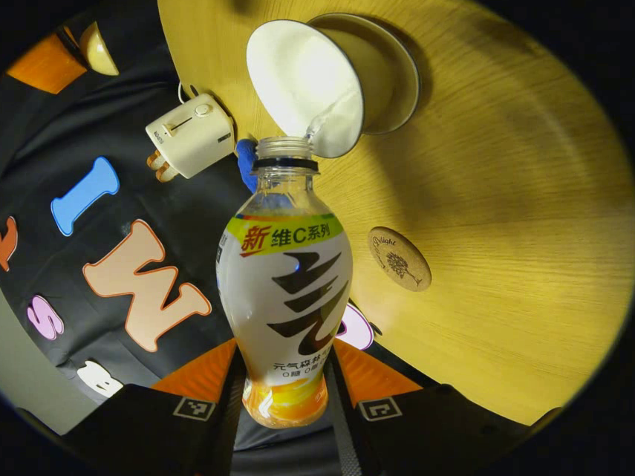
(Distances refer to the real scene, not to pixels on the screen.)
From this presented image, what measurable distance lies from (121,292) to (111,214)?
0.303 meters

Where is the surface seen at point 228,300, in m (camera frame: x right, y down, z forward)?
(-0.034, 0.027, 0.084)

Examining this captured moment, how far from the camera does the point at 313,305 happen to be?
0.271 ft

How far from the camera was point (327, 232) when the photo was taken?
0.087 metres

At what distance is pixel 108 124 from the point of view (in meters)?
0.444

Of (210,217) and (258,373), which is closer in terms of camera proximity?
(258,373)

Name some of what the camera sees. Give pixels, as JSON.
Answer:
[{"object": "round coaster", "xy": [399, 258]}, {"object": "teacup", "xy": [324, 82]}, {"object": "tilted water bottle", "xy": [284, 298]}]

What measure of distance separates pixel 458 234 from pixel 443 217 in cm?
1.9

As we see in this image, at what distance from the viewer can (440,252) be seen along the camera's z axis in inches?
7.79

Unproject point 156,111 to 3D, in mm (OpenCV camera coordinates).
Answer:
(-499, -474, 531)

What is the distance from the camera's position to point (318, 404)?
11.4 cm

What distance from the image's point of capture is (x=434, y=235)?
0.628 feet

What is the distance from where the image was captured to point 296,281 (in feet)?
0.260

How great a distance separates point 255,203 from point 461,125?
0.118m

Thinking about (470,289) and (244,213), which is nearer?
(244,213)

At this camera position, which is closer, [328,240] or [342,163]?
[328,240]

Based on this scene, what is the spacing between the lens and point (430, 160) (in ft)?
0.461

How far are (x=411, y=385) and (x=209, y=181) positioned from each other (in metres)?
0.753
